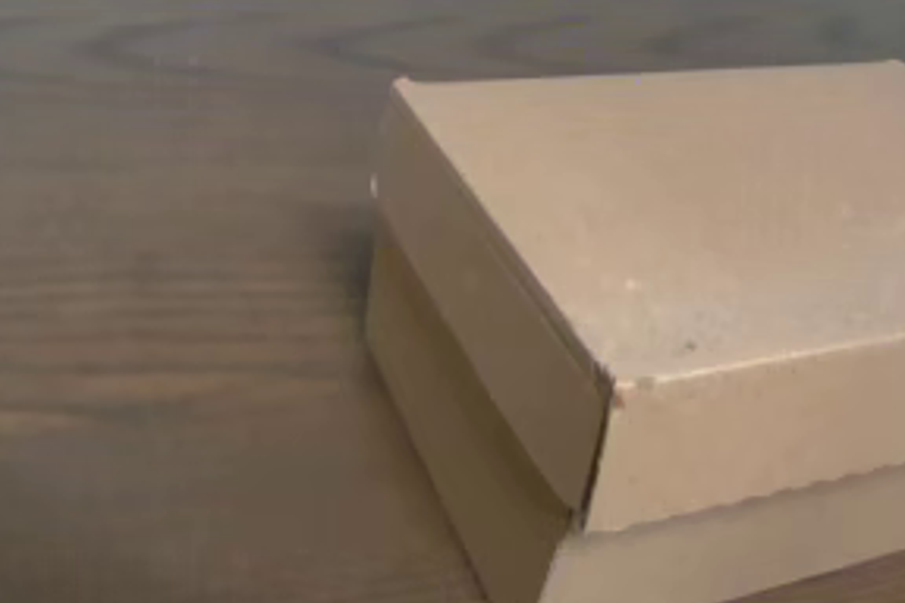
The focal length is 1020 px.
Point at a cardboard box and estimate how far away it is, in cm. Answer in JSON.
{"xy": [771, 315], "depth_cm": 22.6}
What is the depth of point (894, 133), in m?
0.311
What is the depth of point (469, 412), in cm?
28.1
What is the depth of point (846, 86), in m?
0.336
